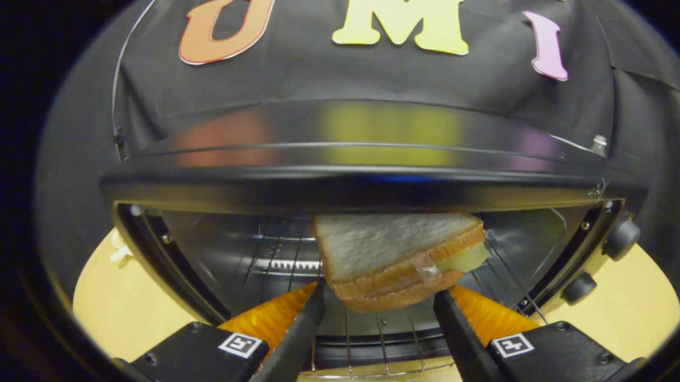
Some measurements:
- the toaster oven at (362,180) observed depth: 2.3 in
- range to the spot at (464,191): 2.3 in
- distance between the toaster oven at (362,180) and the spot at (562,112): 31.6 in
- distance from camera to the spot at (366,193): 2.4 in
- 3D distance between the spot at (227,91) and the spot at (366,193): 22.1 in
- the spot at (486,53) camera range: 15.7 in
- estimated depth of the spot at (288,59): 17.4 in
